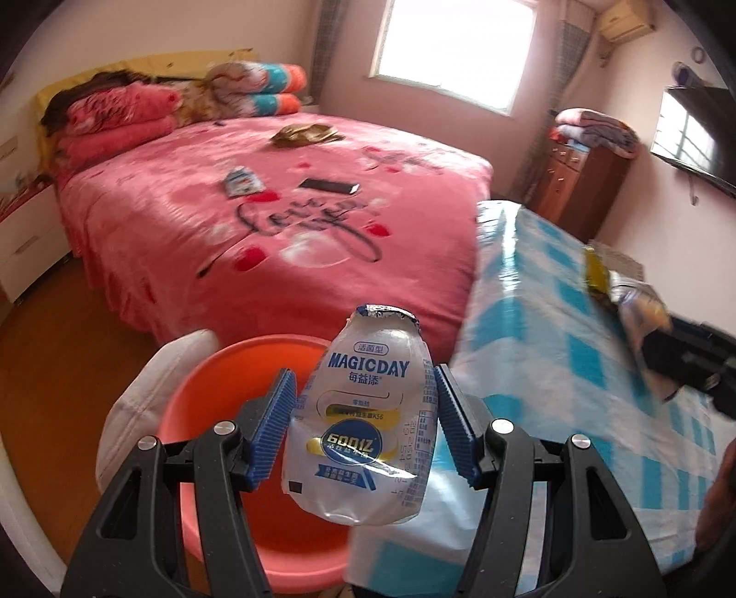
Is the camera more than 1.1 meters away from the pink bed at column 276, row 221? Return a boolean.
False
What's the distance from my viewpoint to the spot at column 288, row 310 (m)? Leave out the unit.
0.342
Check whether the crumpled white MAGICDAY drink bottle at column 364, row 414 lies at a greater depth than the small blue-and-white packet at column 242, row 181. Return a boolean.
False
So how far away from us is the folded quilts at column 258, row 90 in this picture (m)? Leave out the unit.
1.357
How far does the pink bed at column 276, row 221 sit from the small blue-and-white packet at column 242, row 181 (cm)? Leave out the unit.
22.1
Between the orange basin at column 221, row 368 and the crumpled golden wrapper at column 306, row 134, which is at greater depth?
crumpled golden wrapper
